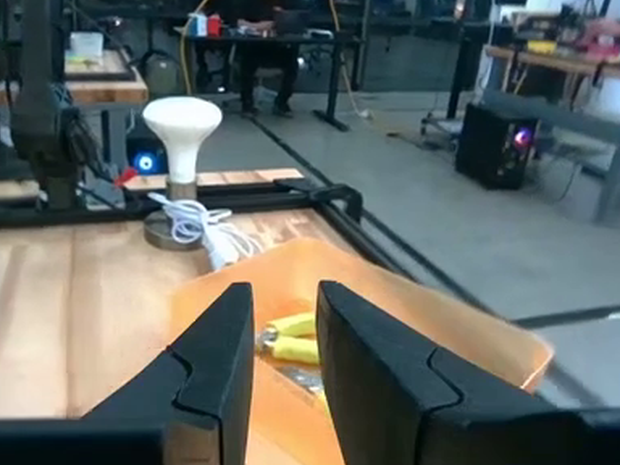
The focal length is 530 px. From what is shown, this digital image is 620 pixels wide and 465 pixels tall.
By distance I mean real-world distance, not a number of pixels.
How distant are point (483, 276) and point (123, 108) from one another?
5.480 ft

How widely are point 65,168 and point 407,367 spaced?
671 mm

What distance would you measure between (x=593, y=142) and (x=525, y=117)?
1.999ft

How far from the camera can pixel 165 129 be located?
592 millimetres

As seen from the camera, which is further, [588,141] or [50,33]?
[588,141]

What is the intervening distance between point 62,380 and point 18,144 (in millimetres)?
340

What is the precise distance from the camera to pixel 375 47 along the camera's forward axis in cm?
495.0

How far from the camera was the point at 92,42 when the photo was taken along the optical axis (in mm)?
2072

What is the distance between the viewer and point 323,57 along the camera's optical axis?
4759 millimetres

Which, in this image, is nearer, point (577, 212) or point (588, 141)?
point (577, 212)

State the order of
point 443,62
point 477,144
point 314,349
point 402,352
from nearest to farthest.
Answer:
point 402,352 → point 314,349 → point 477,144 → point 443,62

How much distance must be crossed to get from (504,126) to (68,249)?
316.0 cm

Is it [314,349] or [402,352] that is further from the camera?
[314,349]

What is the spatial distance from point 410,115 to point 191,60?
214.0 centimetres

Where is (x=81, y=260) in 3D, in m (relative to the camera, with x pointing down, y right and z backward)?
(0.034, -0.270, -0.595)

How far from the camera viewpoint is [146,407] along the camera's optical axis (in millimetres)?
59

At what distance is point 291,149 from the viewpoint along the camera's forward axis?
12.745ft

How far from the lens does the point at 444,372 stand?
73mm

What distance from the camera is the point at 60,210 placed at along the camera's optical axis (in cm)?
66.6

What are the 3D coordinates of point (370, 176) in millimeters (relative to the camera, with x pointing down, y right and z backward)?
(-367, 382, -3509)

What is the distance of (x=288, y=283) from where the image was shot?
21.59 inches

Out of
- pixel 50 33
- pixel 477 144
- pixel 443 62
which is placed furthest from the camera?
pixel 443 62

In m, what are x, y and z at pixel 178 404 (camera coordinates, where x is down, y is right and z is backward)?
(0.020, -0.015, -0.060)
